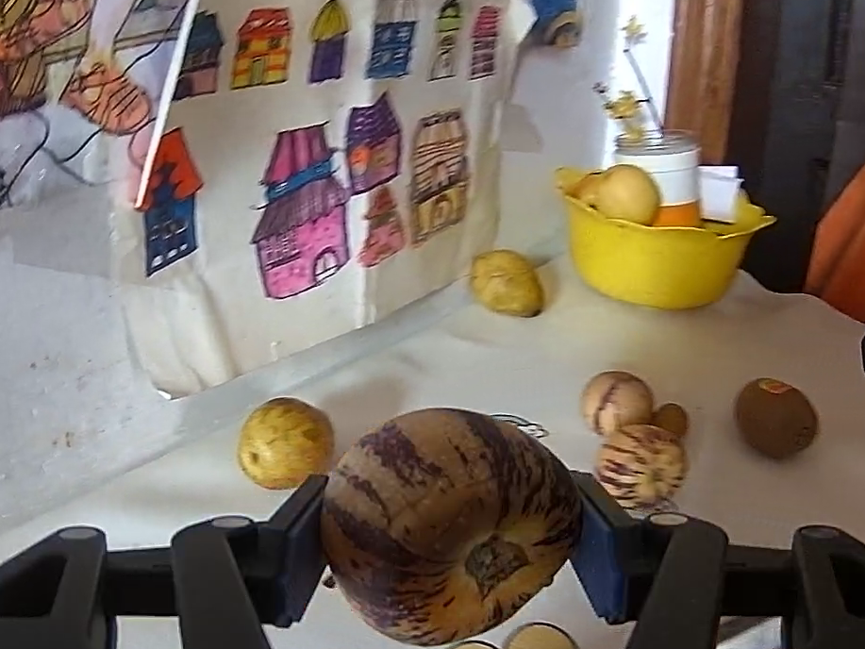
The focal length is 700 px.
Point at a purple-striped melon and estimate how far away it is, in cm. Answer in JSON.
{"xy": [449, 516], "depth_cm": 11.8}
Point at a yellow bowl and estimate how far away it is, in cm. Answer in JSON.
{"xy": [669, 265], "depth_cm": 61.1}
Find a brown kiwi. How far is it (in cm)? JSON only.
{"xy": [773, 414], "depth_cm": 43.8}
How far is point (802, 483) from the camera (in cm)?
42.5
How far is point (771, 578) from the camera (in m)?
0.089
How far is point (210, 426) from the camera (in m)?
0.445
